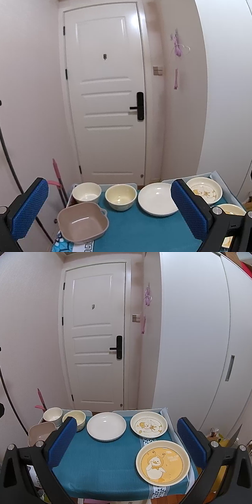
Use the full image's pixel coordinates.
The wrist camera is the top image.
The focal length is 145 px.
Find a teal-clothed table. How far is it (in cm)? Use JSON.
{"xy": [141, 250], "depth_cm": 35.5}
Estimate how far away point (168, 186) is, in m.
0.603
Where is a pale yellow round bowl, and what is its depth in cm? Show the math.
Position in the image: (121, 197)
Endpoints: (105, 199), (137, 195)
Size in the image = √((137 - 105)² + (199 - 195)²) = 32 px
Actual size ≈ 13.0 cm
Depth = focal length · actual size / size in the image = 145 · 13.0 / 32 = 58.9 cm
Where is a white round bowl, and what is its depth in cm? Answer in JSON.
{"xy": [87, 192], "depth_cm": 61.6}
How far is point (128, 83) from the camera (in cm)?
123.1
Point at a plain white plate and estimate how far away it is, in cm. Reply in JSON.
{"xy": [157, 202], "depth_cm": 54.7}
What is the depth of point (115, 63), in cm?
115.0
